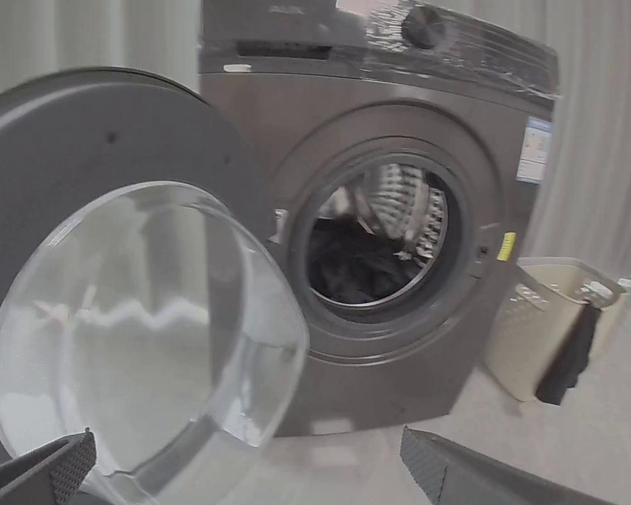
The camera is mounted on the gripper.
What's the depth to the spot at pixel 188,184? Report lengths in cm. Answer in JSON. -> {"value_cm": 25.4}
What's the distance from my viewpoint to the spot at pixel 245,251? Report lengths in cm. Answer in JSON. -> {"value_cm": 30.0}
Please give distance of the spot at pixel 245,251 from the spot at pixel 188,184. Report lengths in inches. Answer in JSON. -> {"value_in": 3.3}
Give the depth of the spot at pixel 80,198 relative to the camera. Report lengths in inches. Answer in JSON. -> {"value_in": 6.4}
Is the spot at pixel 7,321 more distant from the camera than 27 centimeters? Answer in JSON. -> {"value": false}
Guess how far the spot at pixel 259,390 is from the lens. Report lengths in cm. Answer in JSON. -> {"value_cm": 33.7}
